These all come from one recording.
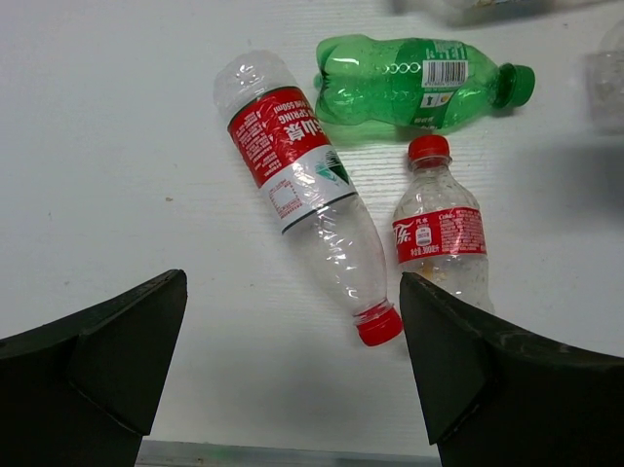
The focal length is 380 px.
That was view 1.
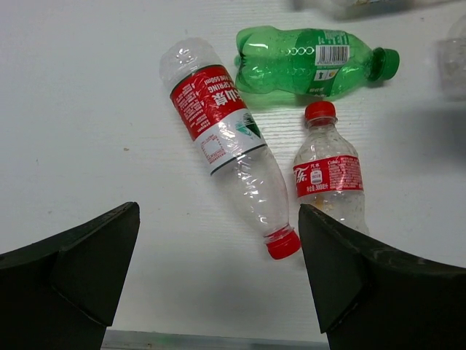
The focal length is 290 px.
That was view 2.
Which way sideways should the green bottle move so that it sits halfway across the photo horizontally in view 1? left
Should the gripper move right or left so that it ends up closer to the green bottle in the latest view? right
